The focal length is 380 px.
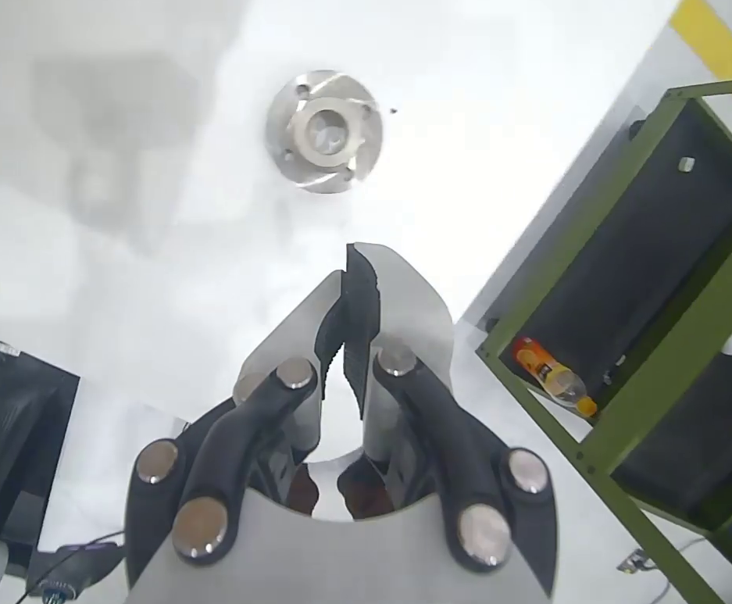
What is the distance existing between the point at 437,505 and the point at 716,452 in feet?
2.73

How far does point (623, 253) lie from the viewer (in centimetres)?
81.9

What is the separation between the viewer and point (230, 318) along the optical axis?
20.7cm

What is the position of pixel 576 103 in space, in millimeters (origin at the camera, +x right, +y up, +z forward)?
(111, 104, 189)

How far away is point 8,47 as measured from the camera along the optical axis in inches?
5.64

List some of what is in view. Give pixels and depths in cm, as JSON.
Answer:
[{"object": "metal disc", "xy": [325, 130], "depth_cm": 16.2}]

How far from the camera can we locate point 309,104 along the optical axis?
6.00 inches

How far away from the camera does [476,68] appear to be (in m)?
0.17

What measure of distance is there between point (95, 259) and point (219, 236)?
65 millimetres

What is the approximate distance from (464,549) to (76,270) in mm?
216

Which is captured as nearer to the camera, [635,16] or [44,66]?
[44,66]

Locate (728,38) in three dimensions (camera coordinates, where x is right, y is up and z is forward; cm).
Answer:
(86.4, 61.7, 78.5)

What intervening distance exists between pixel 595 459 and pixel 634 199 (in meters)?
0.55

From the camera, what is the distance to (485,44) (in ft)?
0.56

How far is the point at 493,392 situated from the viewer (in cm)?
101.5

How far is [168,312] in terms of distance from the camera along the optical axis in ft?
0.66

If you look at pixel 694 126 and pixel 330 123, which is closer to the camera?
pixel 330 123
